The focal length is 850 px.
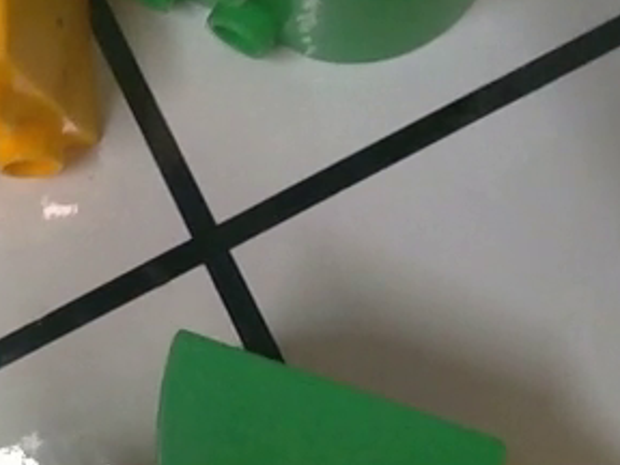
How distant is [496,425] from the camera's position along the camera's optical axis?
107 millimetres

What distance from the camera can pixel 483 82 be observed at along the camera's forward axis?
116 millimetres

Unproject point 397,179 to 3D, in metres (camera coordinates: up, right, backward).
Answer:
(0.007, 0.011, -0.115)

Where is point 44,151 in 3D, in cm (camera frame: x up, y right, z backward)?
(1.1, -3.5, -10.8)

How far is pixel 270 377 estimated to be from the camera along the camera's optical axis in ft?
0.259

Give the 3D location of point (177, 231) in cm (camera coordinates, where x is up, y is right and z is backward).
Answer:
(0.0, -1.8, -11.6)

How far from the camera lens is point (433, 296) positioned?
0.111m

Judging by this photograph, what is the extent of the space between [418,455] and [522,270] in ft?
0.134

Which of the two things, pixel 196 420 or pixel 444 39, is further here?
pixel 444 39

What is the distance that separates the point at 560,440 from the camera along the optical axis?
10.6cm

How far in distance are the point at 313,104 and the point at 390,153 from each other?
0.013 meters

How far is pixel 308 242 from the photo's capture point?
0.114m

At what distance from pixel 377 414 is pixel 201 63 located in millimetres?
63

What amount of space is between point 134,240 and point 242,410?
4.4 centimetres

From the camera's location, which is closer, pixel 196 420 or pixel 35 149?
pixel 196 420

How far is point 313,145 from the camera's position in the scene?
0.117 m

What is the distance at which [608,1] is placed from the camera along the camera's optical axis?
11.7 centimetres

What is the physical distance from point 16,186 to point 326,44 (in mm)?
49

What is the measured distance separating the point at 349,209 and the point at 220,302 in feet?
0.069

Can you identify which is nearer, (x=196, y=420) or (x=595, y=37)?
(x=196, y=420)

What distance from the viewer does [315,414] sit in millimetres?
78
